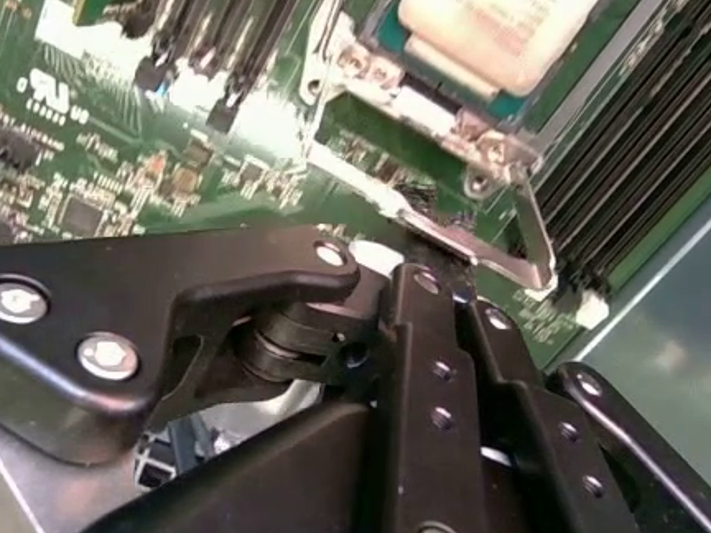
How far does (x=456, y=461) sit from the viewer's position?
0.248ft

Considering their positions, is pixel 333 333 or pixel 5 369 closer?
pixel 5 369

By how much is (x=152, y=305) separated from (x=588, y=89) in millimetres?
144

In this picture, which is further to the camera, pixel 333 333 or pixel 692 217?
pixel 692 217

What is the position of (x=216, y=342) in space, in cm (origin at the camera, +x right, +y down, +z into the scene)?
(-2.1, 1.2, 10.1)

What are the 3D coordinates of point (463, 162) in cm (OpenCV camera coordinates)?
(3.2, -3.1, 19.5)

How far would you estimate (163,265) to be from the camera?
90 mm

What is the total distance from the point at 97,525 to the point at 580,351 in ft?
0.630

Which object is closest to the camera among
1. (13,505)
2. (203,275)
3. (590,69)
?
(13,505)

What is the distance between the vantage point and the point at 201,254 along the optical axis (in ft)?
0.318

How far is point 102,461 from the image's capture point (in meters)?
0.071

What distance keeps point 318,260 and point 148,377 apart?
0.151 ft

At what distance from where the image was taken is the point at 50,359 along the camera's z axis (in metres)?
0.066

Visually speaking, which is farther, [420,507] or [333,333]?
[333,333]

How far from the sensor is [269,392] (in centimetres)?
10.9

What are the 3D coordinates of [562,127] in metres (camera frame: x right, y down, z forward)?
(0.059, -0.040, 0.187)

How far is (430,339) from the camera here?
0.101m

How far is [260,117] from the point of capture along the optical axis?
19.0 centimetres

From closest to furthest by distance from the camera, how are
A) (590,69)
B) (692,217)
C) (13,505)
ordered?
(13,505)
(590,69)
(692,217)

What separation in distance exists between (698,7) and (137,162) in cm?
16.2

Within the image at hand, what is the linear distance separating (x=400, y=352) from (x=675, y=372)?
0.400 feet

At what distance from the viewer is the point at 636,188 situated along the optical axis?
0.633 ft

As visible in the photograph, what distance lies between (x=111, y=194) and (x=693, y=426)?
17.9cm
